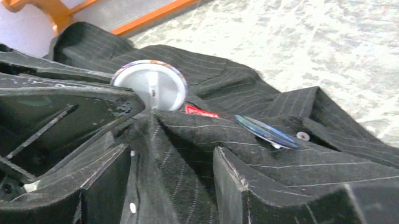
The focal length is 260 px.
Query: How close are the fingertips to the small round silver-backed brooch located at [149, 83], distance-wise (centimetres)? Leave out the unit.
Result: 4.0
